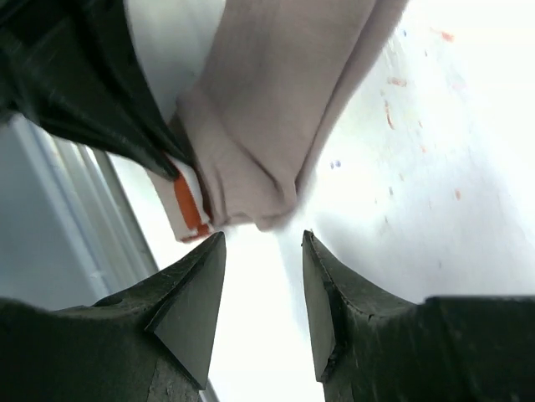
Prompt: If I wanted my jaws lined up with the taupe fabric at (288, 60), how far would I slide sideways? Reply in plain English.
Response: Centering the tool tip on the taupe fabric at (288, 60) calls for a sideways translation of 1.2 centimeters right.

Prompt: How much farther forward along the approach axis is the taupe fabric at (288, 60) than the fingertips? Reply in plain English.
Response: To be level with the taupe fabric at (288, 60), the gripper must still advance 9.1 centimeters.

